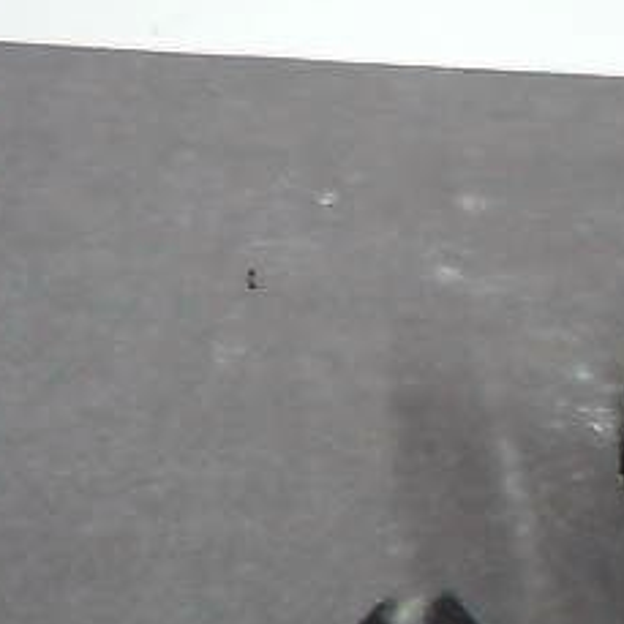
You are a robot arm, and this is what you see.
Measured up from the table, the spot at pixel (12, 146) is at 0.0 cm.
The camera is 21.8 cm above the table.
